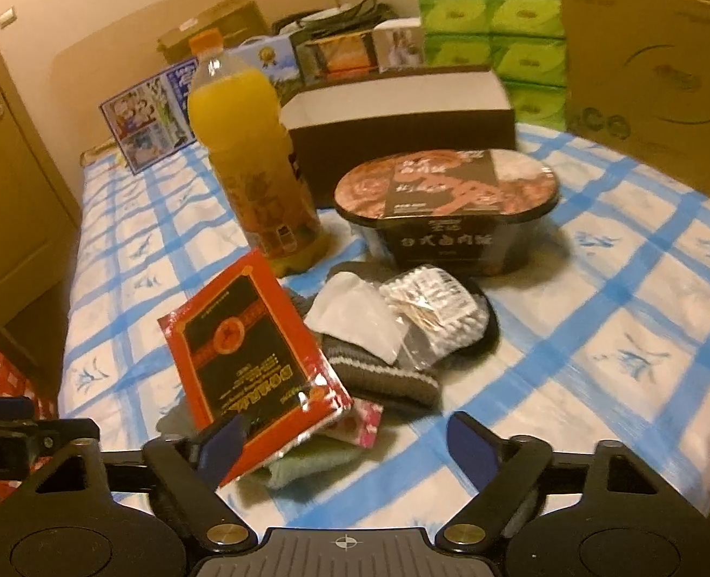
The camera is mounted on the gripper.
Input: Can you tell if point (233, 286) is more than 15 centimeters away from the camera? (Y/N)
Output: Y
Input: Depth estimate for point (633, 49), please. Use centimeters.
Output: Roughly 38.2 centimeters
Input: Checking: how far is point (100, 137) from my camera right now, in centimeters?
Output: Roughly 145.7 centimeters
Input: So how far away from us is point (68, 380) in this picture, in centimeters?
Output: Roughly 40.0 centimeters
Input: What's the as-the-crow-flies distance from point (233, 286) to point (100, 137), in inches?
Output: Roughly 66.2 inches
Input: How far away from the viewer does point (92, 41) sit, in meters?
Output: Roughly 1.211 meters
